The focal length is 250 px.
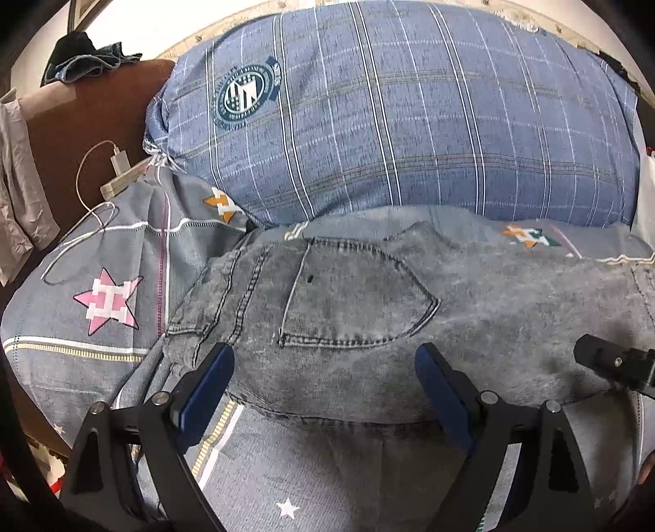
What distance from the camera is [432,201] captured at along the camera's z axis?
38.8 centimetres

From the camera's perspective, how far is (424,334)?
0.172 meters

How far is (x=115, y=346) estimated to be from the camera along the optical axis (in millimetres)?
197

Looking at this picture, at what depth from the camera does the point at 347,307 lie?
20.0 cm

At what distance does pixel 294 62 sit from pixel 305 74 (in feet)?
0.117

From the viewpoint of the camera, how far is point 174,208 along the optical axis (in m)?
0.347

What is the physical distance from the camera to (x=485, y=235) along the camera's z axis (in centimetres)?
29.0

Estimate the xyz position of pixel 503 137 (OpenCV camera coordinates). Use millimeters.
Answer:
(302, -234, 298)

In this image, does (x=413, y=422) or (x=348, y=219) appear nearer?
(x=413, y=422)

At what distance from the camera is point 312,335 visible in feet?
0.597

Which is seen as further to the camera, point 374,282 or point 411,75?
point 411,75

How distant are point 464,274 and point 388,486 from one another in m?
0.204

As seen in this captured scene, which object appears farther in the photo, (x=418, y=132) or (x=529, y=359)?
(x=418, y=132)

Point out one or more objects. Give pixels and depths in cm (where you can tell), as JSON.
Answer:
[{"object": "big blue plaid pillow", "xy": [389, 115], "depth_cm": 33.4}, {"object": "grey jeans", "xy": [369, 311], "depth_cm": 19.9}, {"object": "white charger cable", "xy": [69, 249]}]

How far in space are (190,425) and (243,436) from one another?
12.9 centimetres

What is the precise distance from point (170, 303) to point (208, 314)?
98 mm

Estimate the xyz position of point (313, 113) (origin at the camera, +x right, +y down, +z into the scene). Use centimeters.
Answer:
(-2.0, -26.8, 35.5)

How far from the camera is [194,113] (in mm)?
381
